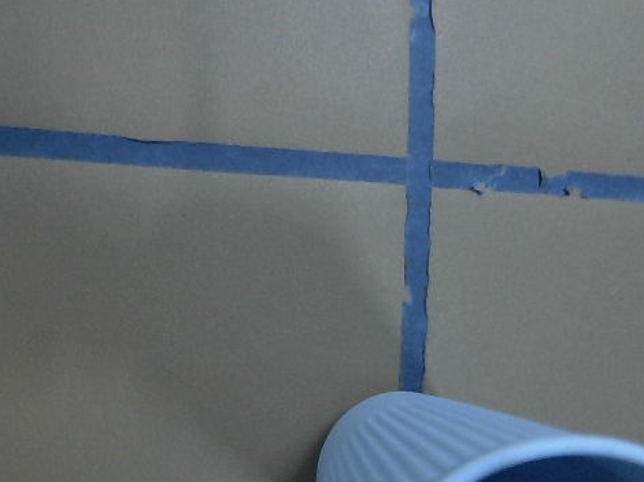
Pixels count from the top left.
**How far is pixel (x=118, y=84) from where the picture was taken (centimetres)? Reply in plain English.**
The distance from the camera to pixel (x=118, y=84) is 21.2 cm.

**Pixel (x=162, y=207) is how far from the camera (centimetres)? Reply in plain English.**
Pixel (x=162, y=207) lies at roughly 21.4 cm from the camera.

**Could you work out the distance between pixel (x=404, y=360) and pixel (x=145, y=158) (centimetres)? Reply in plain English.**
Measured point to point, pixel (x=404, y=360) and pixel (x=145, y=158) are 11.5 cm apart.

